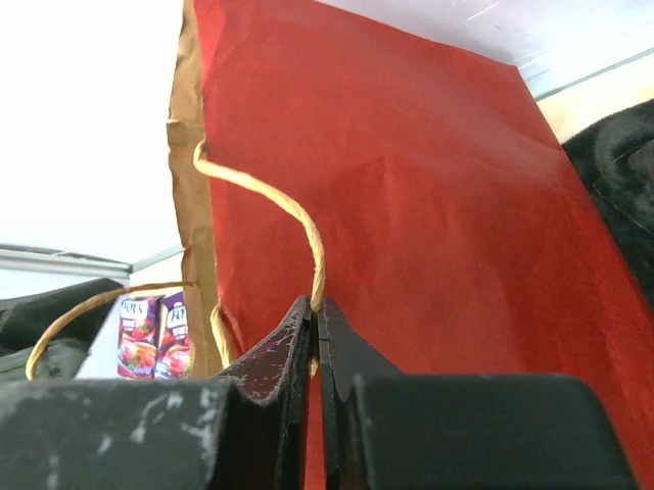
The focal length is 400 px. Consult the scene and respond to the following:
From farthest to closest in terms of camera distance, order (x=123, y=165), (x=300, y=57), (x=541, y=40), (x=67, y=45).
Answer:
(x=123, y=165), (x=541, y=40), (x=67, y=45), (x=300, y=57)

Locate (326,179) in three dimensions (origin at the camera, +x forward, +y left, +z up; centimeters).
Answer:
(18.9, 0.0, 3.3)

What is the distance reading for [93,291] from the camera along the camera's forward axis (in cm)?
22.1

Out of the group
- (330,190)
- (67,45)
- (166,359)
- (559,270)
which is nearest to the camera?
(330,190)

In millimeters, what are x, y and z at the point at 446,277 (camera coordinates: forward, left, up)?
(193, -57, -14)

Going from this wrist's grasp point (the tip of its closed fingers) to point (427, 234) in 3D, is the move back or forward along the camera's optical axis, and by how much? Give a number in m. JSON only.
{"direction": "forward", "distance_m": 0.047}

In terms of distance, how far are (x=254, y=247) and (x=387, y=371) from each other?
0.09 metres

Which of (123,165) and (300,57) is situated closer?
(300,57)

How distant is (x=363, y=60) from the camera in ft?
0.76

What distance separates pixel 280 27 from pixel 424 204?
0.12 meters

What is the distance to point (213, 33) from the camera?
7.97 inches

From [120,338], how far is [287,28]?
28.00 inches

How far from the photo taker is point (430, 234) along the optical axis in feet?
0.65

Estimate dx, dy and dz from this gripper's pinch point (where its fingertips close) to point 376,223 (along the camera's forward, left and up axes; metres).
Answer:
(0.039, -0.027, 0.032)

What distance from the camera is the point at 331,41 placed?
22.7 cm

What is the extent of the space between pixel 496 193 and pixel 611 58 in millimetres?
208

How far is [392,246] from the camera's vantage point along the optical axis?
0.611ft

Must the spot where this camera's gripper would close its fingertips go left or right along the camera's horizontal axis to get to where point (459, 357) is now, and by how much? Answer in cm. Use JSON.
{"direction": "right", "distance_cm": 6.4}

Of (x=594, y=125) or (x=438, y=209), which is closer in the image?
(x=438, y=209)

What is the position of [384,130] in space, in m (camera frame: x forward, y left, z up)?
(0.213, -0.031, 0.063)

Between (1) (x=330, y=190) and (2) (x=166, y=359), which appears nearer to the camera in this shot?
(1) (x=330, y=190)

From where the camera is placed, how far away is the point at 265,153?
18.4 cm

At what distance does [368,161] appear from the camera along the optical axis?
0.660 feet

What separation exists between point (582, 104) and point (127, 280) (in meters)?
0.88

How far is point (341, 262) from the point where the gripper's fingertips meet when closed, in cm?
3.0

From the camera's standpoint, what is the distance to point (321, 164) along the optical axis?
19.1 cm

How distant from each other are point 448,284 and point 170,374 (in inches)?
22.03
